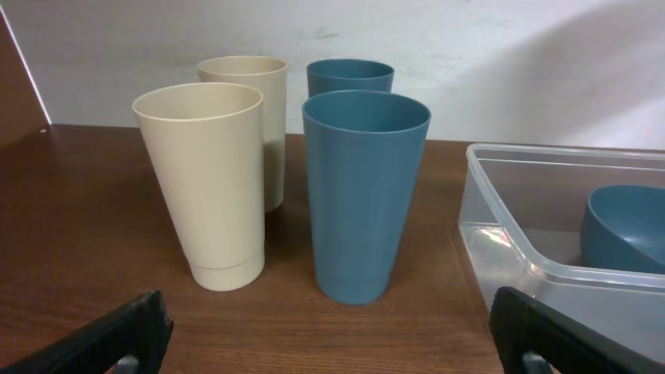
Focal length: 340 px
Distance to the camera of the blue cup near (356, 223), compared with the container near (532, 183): closer.
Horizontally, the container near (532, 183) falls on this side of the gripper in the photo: right
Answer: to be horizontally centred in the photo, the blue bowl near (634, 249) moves left.
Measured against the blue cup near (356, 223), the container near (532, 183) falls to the right in the image.
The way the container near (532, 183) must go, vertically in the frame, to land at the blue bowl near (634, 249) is down.
